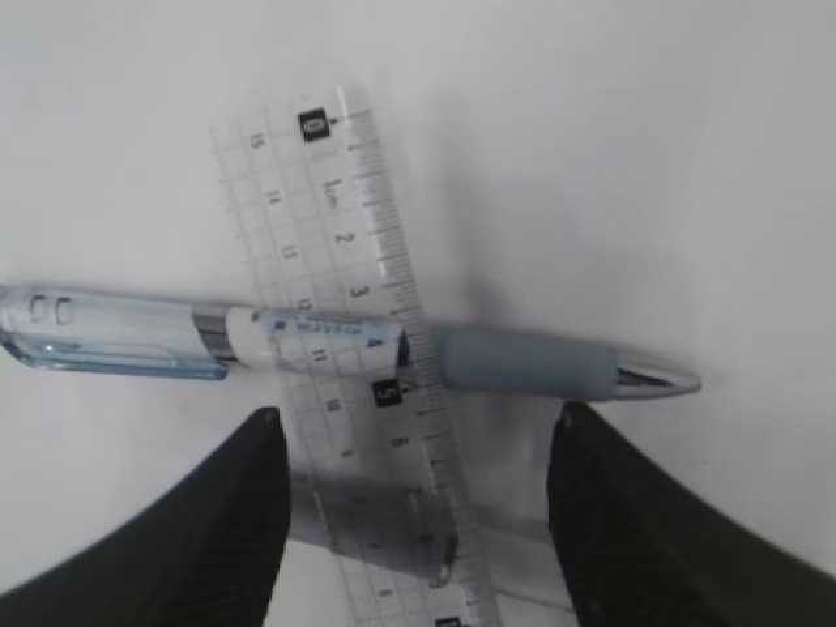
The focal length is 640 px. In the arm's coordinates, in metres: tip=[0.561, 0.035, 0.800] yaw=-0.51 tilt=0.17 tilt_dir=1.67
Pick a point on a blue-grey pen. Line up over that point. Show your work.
Blue-grey pen: at (516, 359)
Going straight down, the gripper lands at: (415, 416)
Gap right in the picture ≈ 0.019 m
Gap up in the picture ≈ 0.013 m
Picture right, in the arm's axes = (cos(yaw), sin(yaw)) = (cos(-0.51), sin(-0.51)) = (0.873, -0.488)
Picture up, in the arm's axes = (-sin(yaw), cos(yaw)) = (0.488, 0.873)
Move = gap right × picture right + gap up × picture up = 0.019 × (0.873, -0.488) + 0.013 × (0.488, 0.873) = (0.023, 0.002) m
New position = tip + move = (0.561, 0.035) + (0.023, 0.002) = (0.584, 0.037) m
Distance to move = √(0.023² + 0.002²) = 0.023 m
Lined up before moving (within 0.02 m)? 0.023 ≥ 0.02, so no
